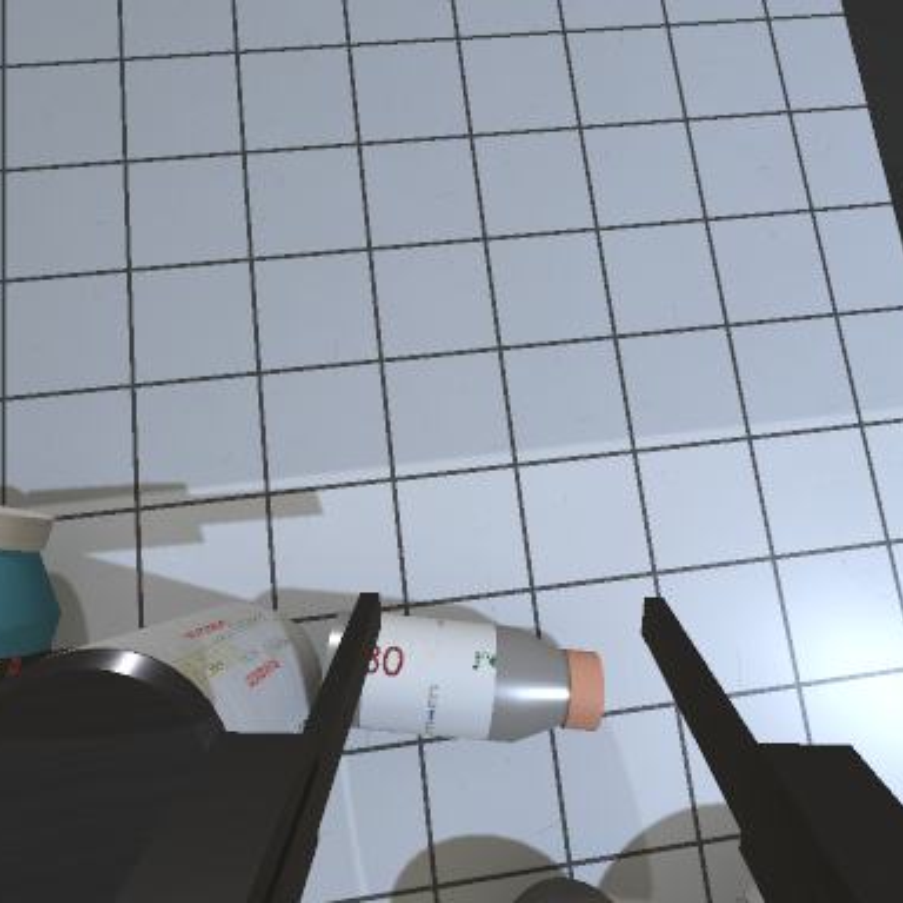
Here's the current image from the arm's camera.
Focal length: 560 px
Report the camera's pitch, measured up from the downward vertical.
9°.
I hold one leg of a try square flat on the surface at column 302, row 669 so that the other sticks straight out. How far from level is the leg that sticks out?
0°.
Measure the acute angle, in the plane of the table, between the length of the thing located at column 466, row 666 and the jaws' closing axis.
5°.
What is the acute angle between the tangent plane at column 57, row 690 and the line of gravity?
90°.
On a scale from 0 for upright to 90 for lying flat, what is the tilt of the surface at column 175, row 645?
0°.
